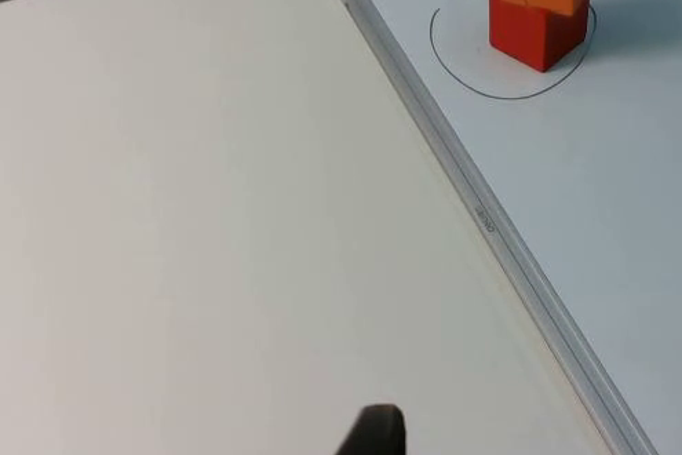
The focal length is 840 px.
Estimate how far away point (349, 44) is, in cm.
62.9
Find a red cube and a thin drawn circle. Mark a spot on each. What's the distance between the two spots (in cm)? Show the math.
Red cube: pixel (533, 35), depth ≈ 56.9 cm
Thin drawn circle: pixel (593, 24), depth ≈ 62.3 cm
Offset in the image plane ≈ 5.3 cm
Depth offset = 62.3 − 56.9 = 5.4 cm
Distance = √(offset in the image plane² + depth offset²) = √(5.3² + 5.4²) = 7.6 cm
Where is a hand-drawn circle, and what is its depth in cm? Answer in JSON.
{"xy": [485, 69], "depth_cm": 59.5}
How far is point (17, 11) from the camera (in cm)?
67.6
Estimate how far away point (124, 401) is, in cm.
43.8
